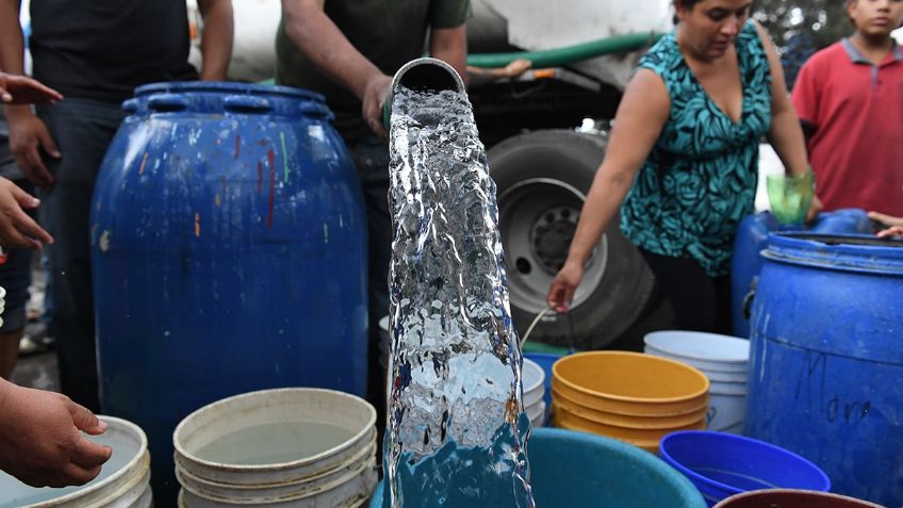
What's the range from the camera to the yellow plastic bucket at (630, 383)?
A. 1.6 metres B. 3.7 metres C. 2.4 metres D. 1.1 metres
A.
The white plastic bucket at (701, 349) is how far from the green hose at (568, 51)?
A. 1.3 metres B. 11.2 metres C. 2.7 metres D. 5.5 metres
A.
